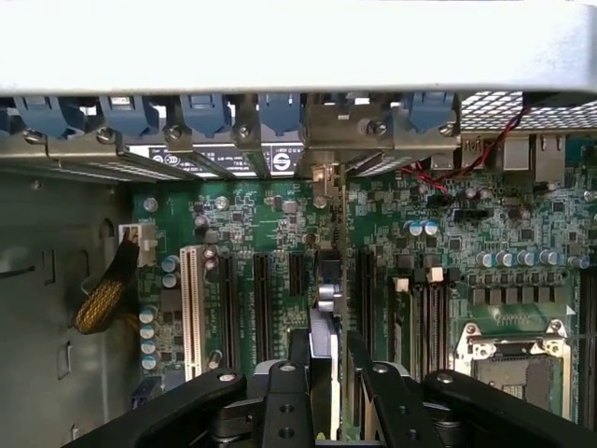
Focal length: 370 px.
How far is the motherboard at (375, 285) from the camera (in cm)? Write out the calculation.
Actual span ~ 27.7 cm
Edges: (139, 293), (588, 279)
Span in the image = sqrt((588 - 139)**2 + (293 - 279)**2) = 449 px
Distance = focal length * actual span / span in the image = 370 * 27.7 / 449 = 22.8 cm
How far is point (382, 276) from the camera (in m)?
0.223
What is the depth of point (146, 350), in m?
0.211
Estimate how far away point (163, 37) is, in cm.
6.4
